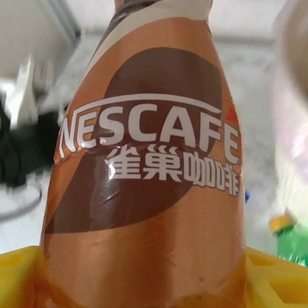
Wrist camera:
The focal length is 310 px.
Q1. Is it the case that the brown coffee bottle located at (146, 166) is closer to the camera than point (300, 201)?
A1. Yes.

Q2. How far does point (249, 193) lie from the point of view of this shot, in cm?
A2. The depth is 52.0 cm.

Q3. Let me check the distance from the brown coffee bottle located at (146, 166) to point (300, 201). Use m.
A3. approx 0.363 m

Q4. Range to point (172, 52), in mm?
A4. The depth is 79 mm.

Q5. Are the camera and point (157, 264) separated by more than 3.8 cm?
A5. Yes.

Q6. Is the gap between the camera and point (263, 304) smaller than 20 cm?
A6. Yes.

